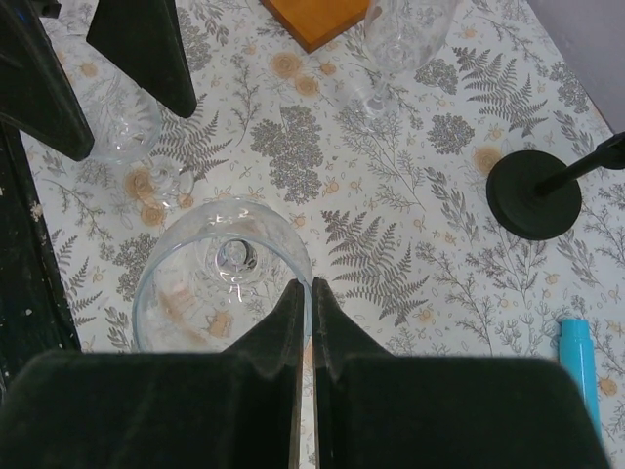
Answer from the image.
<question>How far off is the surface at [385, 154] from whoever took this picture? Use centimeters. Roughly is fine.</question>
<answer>48 cm.</answer>
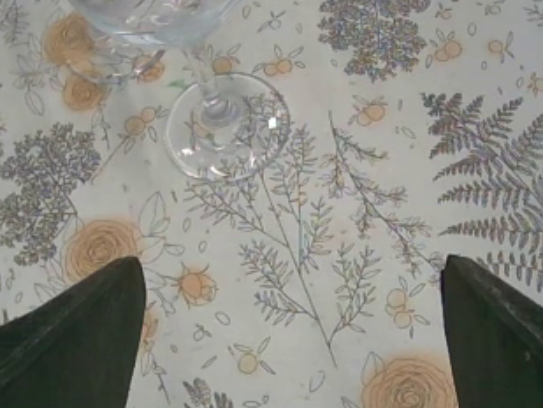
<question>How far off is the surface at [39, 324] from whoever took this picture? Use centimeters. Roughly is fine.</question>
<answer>10 cm.</answer>
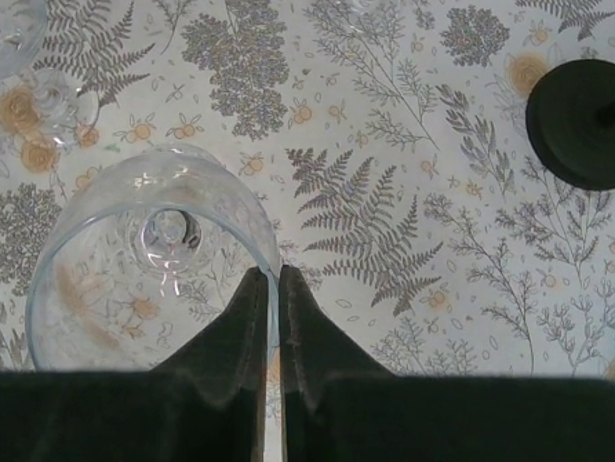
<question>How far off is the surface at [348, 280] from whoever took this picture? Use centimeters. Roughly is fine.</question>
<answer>43 cm.</answer>
